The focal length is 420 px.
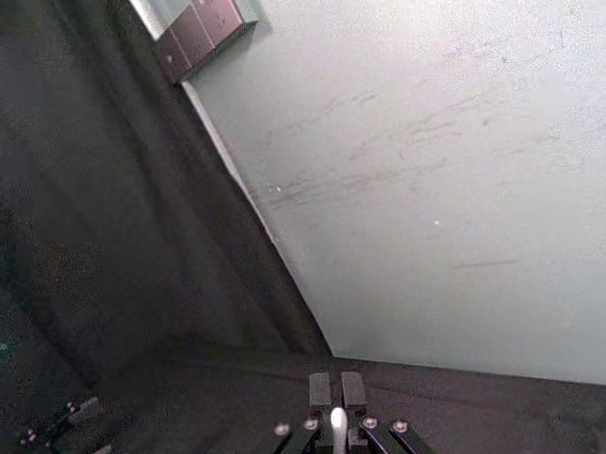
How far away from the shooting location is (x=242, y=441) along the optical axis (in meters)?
0.498

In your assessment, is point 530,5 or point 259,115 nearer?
point 530,5

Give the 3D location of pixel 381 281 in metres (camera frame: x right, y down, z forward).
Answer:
(0.160, 0.110, 0.855)

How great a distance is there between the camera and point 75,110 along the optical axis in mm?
840

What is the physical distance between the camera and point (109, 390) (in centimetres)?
80.7

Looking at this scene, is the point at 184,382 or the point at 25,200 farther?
the point at 25,200

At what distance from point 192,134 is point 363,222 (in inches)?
16.34

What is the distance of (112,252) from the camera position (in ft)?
2.915

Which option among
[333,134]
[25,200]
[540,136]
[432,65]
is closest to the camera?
[540,136]

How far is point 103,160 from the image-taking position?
866 millimetres

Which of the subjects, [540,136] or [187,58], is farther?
[187,58]

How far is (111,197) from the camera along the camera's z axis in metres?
0.878

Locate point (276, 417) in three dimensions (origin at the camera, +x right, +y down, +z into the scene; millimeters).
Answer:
(-32, 229, 507)

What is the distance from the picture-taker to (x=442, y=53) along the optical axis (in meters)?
0.576

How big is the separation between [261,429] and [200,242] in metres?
0.530

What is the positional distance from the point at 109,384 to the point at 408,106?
2.492ft

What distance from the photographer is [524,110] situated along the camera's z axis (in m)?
0.550

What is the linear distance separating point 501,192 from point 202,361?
1.848 ft

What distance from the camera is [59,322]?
82.9 cm

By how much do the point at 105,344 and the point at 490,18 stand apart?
89.7 cm

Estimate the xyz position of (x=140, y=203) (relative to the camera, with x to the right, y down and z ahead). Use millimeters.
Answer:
(-346, -49, 901)

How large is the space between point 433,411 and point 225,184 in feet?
2.189

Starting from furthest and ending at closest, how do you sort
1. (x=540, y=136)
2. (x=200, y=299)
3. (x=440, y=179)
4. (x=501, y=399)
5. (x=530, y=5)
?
1. (x=200, y=299)
2. (x=440, y=179)
3. (x=540, y=136)
4. (x=530, y=5)
5. (x=501, y=399)
